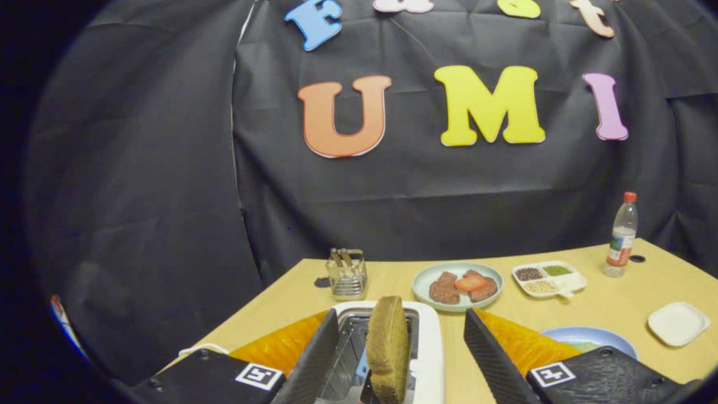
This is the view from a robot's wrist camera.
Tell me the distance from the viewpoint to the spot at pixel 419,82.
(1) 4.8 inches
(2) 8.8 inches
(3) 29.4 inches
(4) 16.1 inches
3
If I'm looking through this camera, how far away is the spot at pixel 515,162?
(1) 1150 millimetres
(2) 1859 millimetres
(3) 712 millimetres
3
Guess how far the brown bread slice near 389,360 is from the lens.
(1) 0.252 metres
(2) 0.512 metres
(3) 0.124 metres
3
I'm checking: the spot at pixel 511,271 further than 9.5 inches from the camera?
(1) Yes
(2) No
1
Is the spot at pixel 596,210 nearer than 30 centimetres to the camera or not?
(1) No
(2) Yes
1
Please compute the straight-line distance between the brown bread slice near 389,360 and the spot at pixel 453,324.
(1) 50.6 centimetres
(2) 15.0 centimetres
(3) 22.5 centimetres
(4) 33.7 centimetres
4
